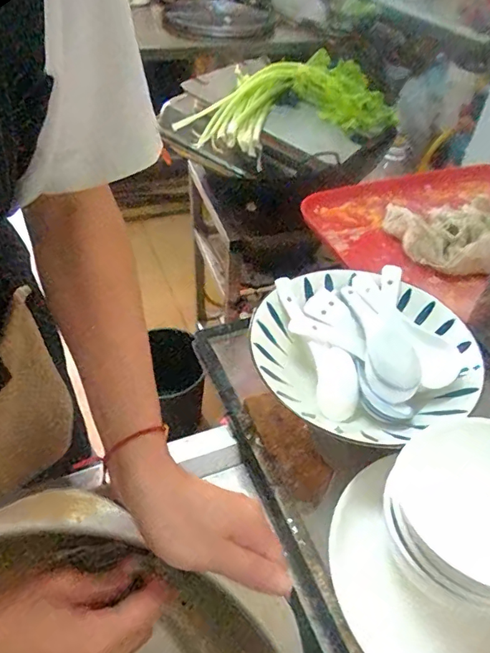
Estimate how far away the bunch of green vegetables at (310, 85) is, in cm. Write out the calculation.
Opposite edges: (173, 130), (381, 93)
True size: about 39.7 cm
Size in the image = sqrt((381 - 173)^2 + (130 - 93)^2) = 211 px
Focal length: about 480 px
Distance from the camera = focal length * true size / size in the image = 480 * 39.7 / 211 = 90.3 cm
